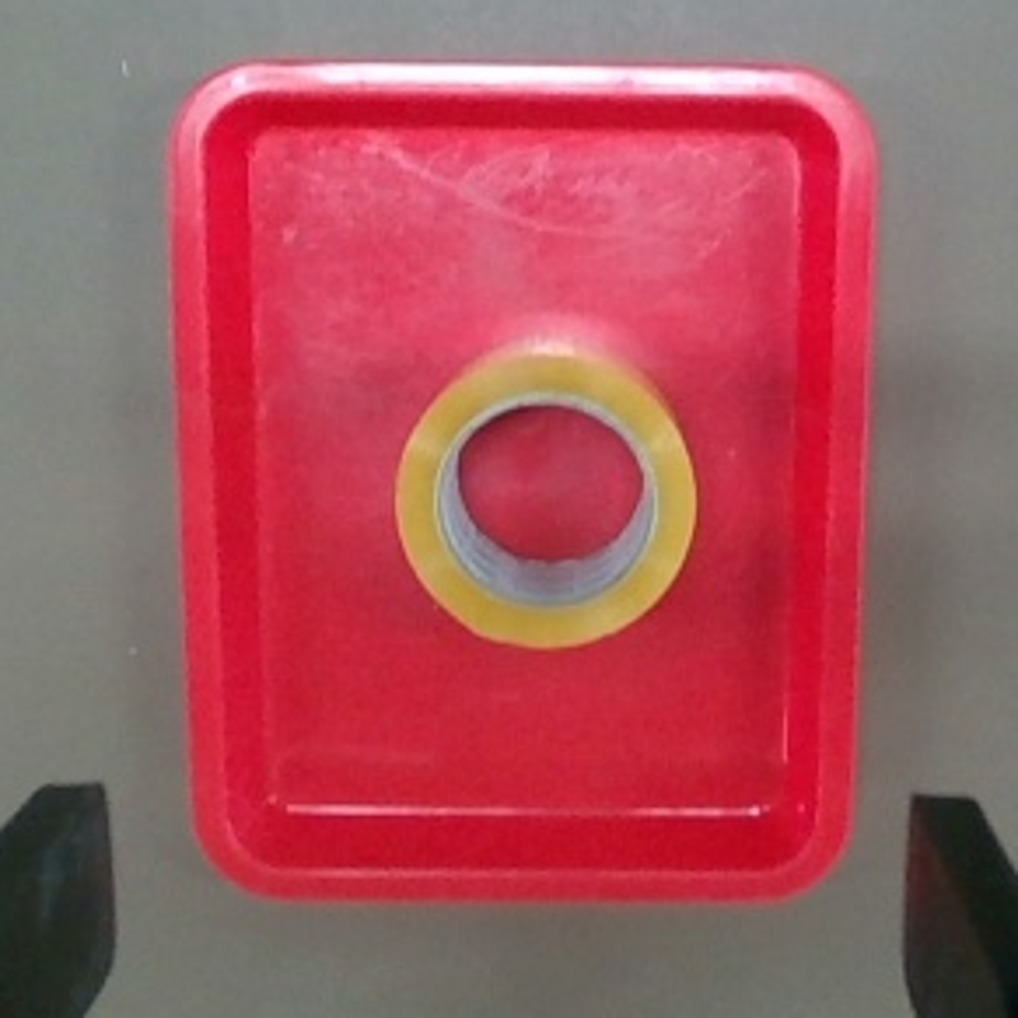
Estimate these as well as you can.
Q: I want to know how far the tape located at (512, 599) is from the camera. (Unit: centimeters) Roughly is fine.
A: 51 centimeters.
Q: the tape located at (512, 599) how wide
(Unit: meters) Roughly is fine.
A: 0.11 meters.
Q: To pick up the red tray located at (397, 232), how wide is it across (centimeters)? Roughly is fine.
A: 26 centimeters.
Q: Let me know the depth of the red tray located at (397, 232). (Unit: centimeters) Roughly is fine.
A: 54 centimeters.
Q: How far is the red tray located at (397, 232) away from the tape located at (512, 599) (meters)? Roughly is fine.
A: 0.15 meters.
